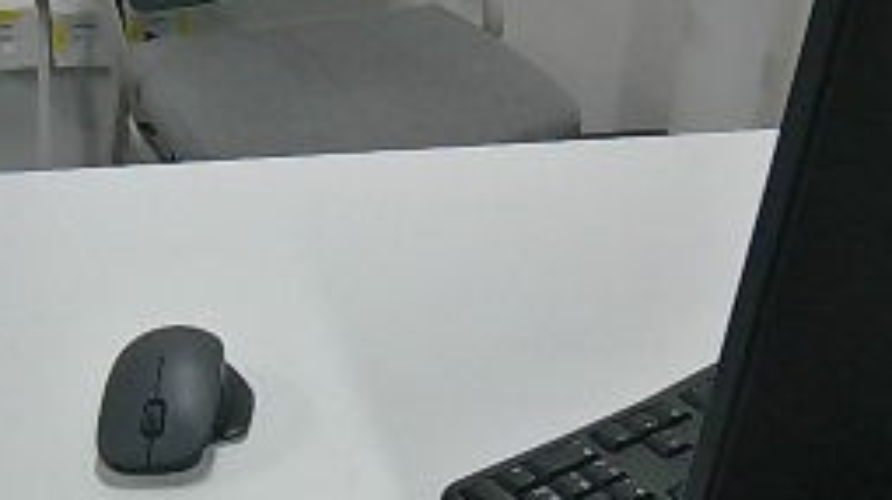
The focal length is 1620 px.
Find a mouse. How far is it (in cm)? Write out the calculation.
Location: (173, 400)
Edges: (103, 400), (253, 400)
Size in pixels = 253 - 103 = 150 px
Actual size ≈ 7.7 cm
Depth = focal length × actual size / size in pixels = 1620 × 7.7 / 150 = 83.2 cm
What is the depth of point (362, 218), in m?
1.010
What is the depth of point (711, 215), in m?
1.043
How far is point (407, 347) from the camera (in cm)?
89.7
